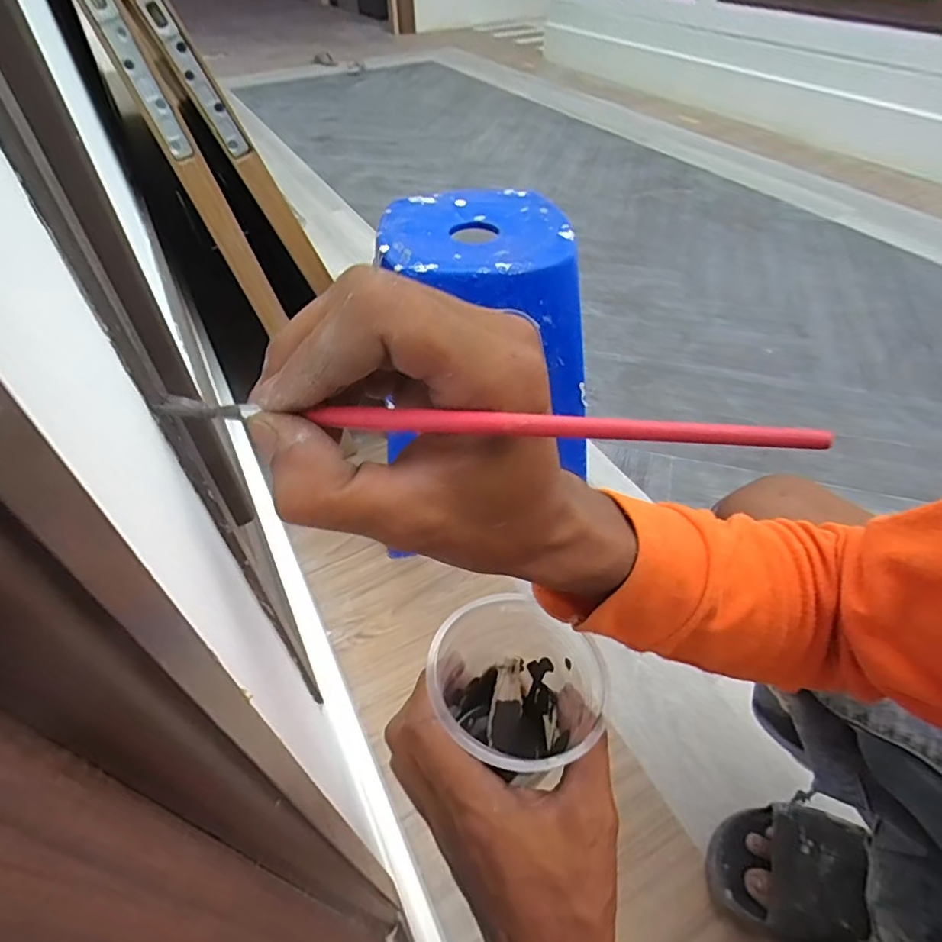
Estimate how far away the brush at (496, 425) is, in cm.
16.0
